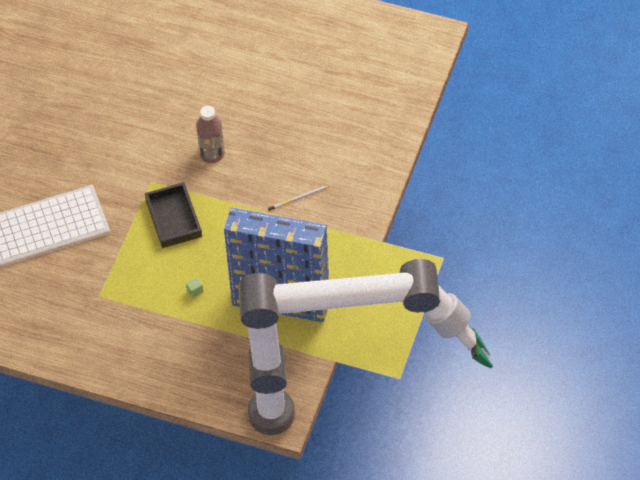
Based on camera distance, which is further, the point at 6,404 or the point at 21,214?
the point at 6,404

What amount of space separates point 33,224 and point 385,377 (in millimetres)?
1007

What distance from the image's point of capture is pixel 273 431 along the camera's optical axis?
180.78 inches

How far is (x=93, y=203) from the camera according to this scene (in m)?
4.918

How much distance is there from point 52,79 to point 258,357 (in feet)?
3.480

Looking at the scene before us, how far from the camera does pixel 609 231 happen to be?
5644 mm

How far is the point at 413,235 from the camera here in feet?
18.546

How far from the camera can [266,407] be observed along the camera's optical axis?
14.934ft

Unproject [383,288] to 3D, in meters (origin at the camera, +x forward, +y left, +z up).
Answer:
(4.332, -0.121, -0.092)

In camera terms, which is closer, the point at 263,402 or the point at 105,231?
the point at 263,402

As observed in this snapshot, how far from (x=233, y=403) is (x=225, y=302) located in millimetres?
245

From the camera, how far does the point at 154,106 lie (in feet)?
16.671

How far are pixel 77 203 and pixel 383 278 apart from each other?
881 millimetres

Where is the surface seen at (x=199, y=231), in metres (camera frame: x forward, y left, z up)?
(4.861, 0.257, 0.018)

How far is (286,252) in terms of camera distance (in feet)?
14.965

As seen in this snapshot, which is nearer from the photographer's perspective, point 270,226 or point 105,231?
point 270,226

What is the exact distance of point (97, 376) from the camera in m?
4.696

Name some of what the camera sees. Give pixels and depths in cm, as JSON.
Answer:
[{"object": "bottle", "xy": [210, 136], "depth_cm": 490.9}]
